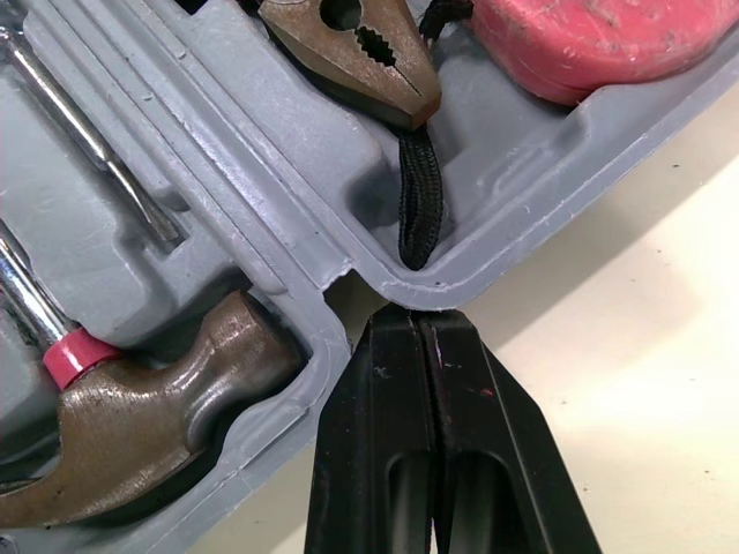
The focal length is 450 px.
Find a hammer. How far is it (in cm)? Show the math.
Location: (150, 426)
Edges: (52, 375), (295, 375)
Apparent span = 295 - 52 = 243 px
Real span ≈ 5.2 cm
Depth = focal length × real span / apparent span = 450 × 5.2 / 243 = 9.6 cm
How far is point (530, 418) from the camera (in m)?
0.06
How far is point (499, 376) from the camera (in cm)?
7.2
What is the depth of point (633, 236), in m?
0.10
